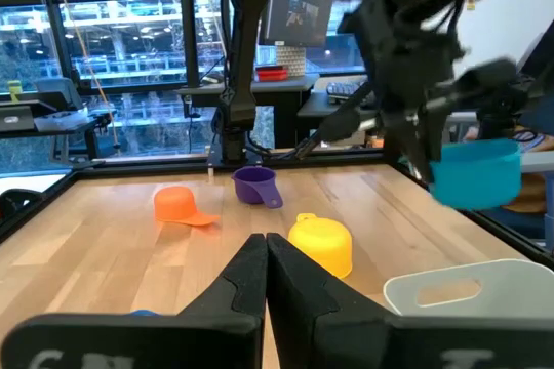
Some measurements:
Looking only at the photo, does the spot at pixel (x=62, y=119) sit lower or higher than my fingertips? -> higher
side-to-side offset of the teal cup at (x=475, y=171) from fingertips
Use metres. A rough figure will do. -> right 0.23 metres
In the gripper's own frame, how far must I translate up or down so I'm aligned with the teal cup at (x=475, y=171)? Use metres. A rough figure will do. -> down 0.04 metres
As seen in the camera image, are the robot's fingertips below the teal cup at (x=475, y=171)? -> yes
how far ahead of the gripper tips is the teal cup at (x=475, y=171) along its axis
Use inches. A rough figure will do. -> 8 inches
